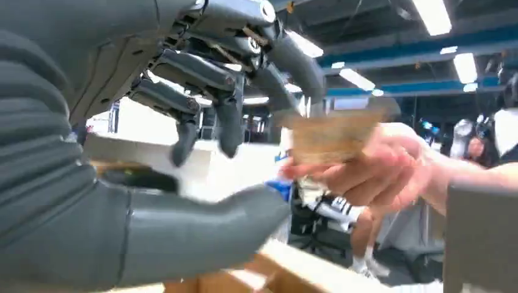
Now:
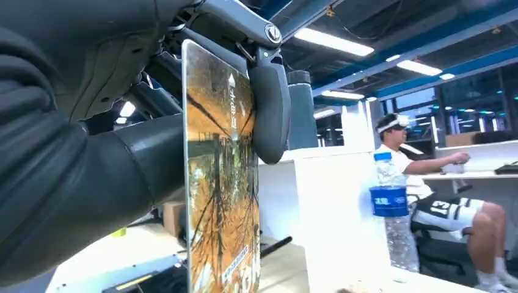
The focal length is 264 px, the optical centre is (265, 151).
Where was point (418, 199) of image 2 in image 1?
[323, 194]
